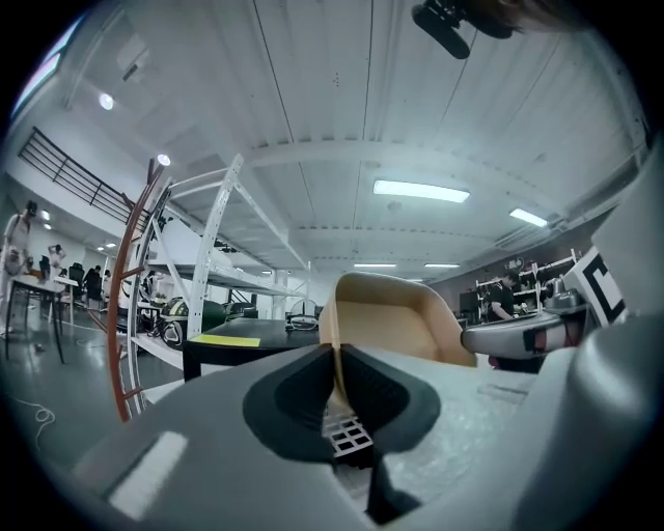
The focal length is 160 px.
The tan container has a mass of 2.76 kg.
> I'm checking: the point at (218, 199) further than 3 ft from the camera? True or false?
False.
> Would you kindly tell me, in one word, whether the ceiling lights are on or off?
On
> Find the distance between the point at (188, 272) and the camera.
Roughly 2.2 ft.
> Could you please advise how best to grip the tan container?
Pinch it gently by its rim.
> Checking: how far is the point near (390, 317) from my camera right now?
Roughly 0.6 ft.
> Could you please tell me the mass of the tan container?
2.76 kg
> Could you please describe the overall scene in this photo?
This is a wide, fisheye view of a large indoor workspace with a pale ceiling and bright lights. Dark gripper fingers are in the foreground near a tan, open-topped container, with a white metal shelving frame to the left. Several people can be seen in the background.
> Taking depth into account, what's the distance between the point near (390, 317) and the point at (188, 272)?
Roughly 3.2 ft.
